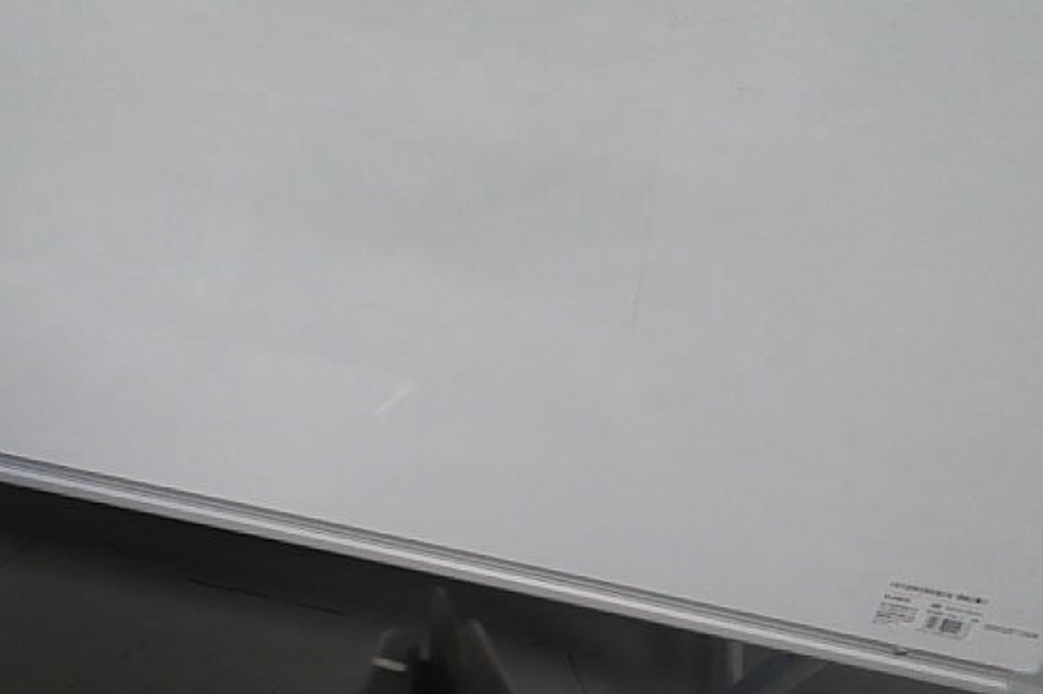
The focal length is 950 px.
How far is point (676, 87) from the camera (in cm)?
37.1
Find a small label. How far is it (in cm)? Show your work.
Location: (947, 613)
Edge pixels: (883, 599), (983, 621)
Span in the image = √((983 - 883)² + (621 - 599)²) = 102 px
Actual span ≈ 4.8 cm
Depth = focal length × actual span / span in the image = 950 × 4.8 / 102 = 44.7 cm
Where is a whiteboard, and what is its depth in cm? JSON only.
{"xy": [627, 308], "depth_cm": 41.6}
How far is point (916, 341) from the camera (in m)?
0.404
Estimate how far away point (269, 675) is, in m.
1.142
